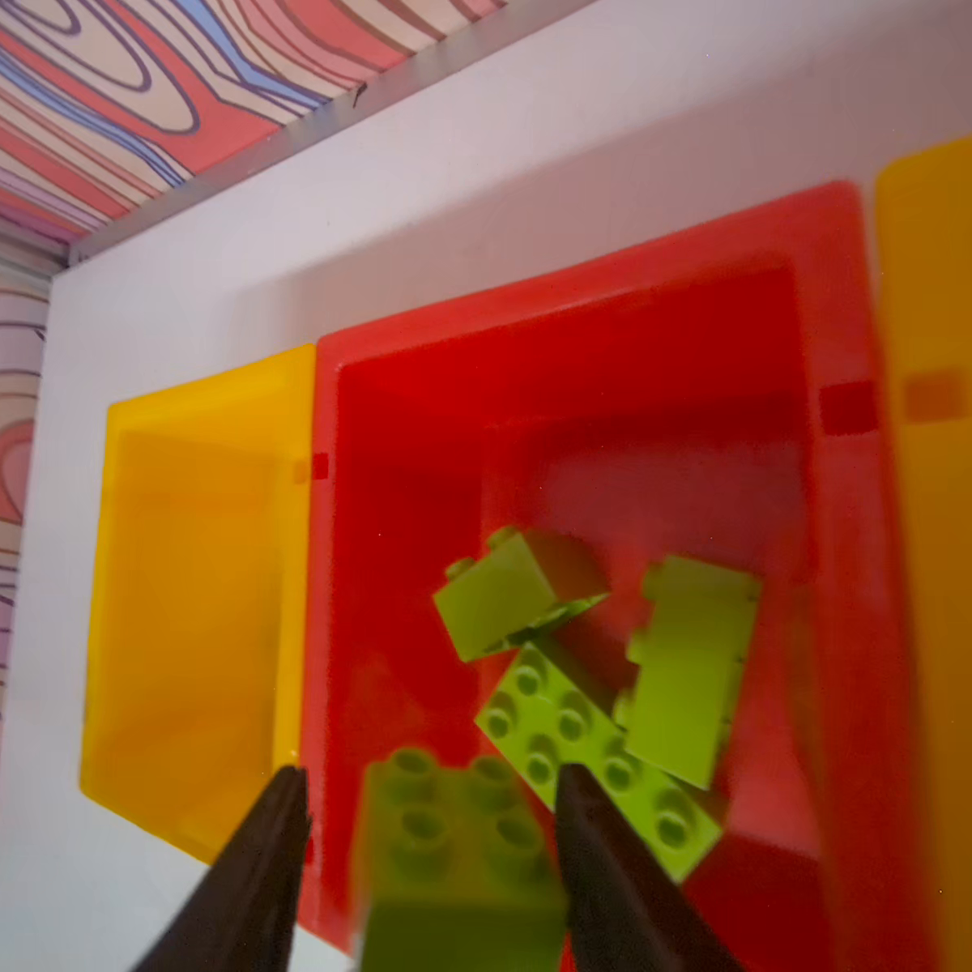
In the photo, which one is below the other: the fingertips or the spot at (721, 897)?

The spot at (721, 897)

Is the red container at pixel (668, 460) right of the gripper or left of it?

Right

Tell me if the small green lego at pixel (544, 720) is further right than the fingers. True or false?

True

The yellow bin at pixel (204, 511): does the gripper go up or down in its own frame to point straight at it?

Down

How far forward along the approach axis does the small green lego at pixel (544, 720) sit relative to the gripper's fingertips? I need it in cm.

5.1 cm

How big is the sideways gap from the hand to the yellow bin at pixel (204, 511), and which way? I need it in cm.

9.6 cm left

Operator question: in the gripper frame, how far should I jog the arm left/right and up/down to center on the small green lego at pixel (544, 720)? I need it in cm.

3.7 cm right; 4.1 cm down

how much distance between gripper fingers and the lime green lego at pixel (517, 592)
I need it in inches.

2.3 in

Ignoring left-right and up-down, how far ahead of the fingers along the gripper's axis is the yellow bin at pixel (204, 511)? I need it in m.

0.155 m

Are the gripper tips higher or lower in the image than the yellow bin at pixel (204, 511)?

Lower

